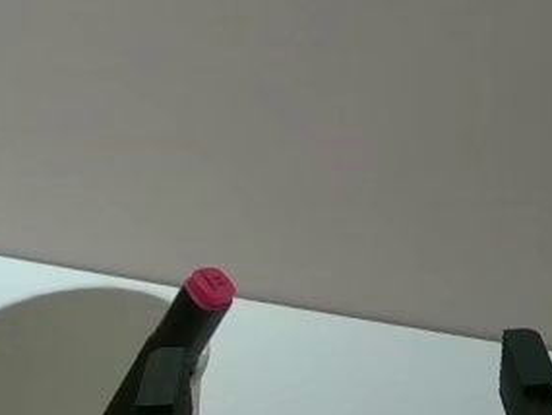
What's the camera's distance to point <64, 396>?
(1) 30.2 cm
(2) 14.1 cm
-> 1
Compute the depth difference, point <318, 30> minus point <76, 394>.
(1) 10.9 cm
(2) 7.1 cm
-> 1
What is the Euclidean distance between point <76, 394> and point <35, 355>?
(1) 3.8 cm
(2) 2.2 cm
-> 2
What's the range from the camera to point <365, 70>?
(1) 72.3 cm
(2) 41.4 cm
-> 2
